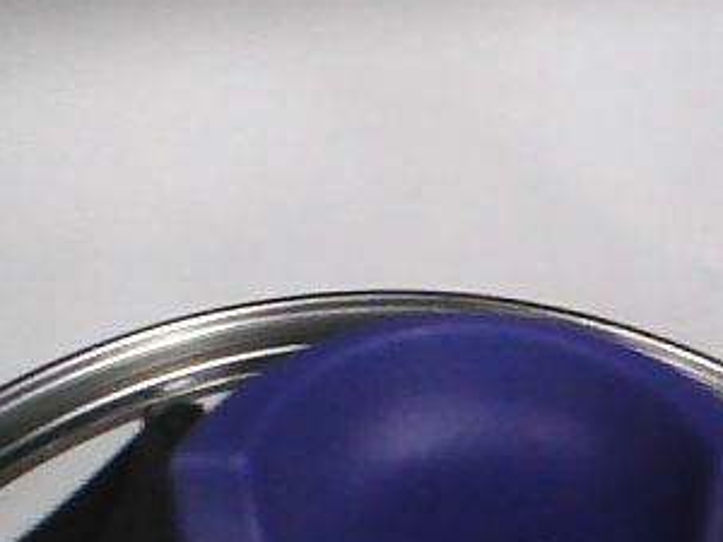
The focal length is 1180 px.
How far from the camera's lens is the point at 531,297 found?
18.79 inches

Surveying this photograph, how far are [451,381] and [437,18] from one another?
302 mm

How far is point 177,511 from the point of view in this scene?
0.341 feet

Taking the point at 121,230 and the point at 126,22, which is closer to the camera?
the point at 126,22

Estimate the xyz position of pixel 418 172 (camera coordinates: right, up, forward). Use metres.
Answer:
(0.020, 0.036, 0.432)

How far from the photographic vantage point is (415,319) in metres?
0.118

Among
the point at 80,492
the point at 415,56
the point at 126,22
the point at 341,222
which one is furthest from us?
the point at 341,222

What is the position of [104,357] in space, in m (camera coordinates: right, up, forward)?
(-0.035, -0.012, 0.174)

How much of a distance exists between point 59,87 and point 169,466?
29.4 cm

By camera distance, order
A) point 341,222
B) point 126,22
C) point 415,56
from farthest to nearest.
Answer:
point 341,222 > point 415,56 > point 126,22

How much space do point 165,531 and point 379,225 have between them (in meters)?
0.336

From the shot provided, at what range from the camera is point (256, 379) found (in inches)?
4.50

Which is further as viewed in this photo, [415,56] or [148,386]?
[415,56]

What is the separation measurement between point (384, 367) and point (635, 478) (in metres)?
0.026

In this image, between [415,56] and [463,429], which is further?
[415,56]

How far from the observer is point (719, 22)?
43.2 centimetres

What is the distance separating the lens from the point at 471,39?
0.410 meters

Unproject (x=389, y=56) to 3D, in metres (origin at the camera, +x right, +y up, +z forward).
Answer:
(0.009, 0.074, 0.405)

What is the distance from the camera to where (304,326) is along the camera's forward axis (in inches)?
7.33

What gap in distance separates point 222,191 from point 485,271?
11.0 centimetres

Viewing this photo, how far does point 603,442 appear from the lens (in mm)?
113

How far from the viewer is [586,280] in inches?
18.89

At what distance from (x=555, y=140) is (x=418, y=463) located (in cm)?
34.0
